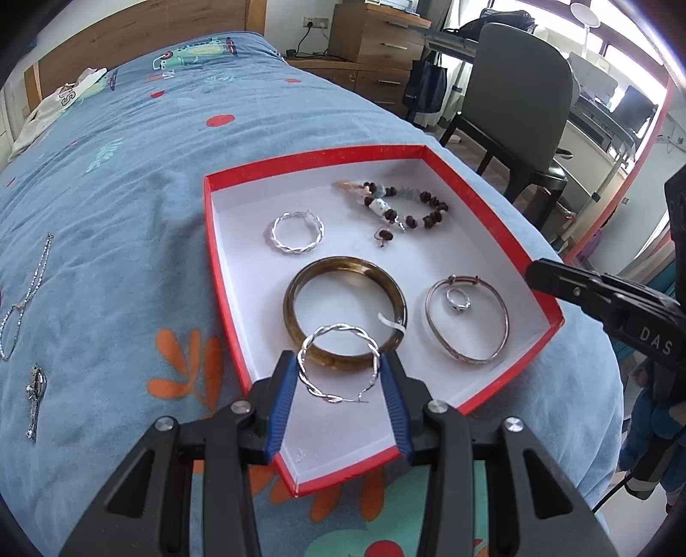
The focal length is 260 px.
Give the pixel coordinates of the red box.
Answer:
(223, 274)

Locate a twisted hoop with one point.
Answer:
[339,364]

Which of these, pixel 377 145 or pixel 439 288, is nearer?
pixel 439 288

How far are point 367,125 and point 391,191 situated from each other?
0.168 metres

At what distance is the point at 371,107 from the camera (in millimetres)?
402

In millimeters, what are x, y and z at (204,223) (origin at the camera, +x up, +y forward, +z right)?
(51, 184, -107)

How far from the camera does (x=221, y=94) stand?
0.382 m

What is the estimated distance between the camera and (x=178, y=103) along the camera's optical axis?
0.355 m

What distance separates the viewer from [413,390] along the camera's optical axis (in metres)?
0.087

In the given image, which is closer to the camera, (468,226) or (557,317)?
(557,317)

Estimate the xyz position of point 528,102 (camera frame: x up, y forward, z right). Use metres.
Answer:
(0.577, 0.495, 0.586)

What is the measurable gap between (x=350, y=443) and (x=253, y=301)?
0.102 meters

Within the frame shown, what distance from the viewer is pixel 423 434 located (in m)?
0.069

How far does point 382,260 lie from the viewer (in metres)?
0.190

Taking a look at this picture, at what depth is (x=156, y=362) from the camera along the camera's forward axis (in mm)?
123

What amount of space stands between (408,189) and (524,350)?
0.172 meters

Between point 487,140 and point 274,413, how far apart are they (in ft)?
3.235

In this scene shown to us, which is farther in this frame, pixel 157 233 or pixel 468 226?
pixel 468 226

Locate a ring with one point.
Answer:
(457, 299)

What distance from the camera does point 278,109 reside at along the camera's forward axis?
13.13 inches
